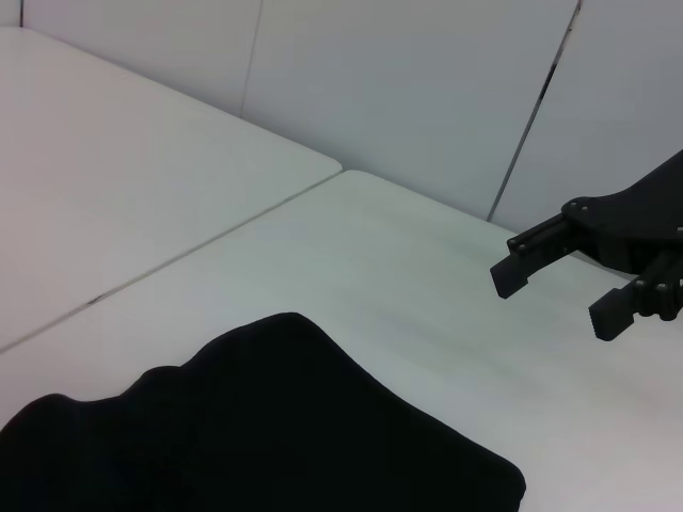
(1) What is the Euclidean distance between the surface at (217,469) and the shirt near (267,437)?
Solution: 40mm
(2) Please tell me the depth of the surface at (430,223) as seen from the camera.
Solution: 791mm
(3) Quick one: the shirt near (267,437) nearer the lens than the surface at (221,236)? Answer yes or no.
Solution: yes
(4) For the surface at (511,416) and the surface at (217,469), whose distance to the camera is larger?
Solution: the surface at (511,416)
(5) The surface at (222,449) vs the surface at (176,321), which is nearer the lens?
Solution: the surface at (222,449)
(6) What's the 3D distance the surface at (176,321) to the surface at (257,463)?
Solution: 147mm
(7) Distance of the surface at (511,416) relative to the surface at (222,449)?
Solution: 232mm
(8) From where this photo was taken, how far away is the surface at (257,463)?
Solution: 381mm
